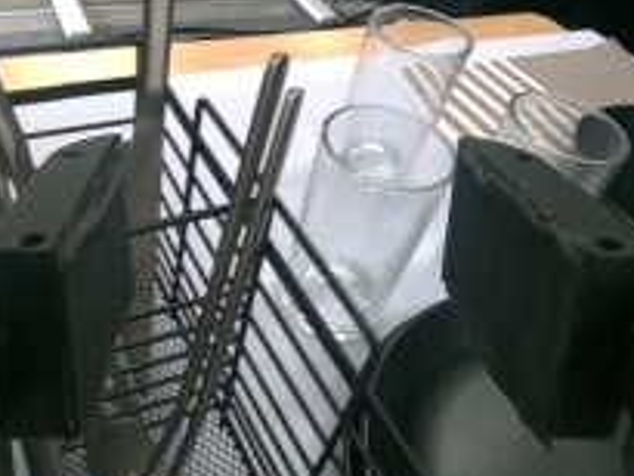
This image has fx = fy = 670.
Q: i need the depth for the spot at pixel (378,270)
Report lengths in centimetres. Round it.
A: I'd say 32 cm.
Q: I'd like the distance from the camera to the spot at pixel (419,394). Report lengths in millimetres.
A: Somewhere near 320 mm.
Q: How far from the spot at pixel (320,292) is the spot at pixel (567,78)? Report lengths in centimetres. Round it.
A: It's about 43 cm.
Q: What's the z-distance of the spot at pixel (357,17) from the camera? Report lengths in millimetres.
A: 2103 mm from the camera.
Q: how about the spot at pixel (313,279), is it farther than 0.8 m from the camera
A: No.
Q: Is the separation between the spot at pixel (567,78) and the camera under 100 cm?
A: Yes.
